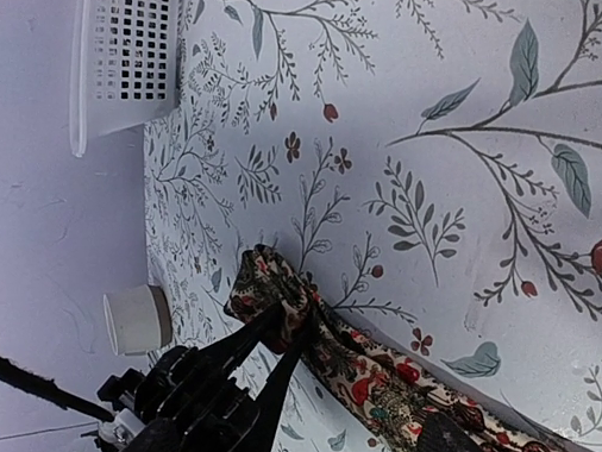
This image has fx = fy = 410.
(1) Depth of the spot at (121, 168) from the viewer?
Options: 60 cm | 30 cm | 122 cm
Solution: 60 cm
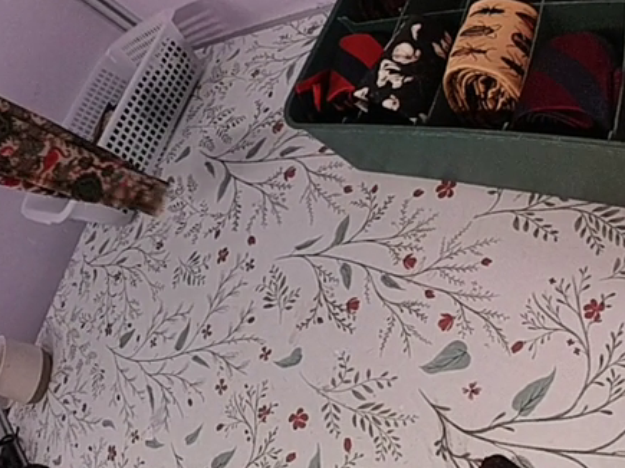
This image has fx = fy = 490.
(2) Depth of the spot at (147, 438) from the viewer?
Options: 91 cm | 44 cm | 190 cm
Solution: 44 cm
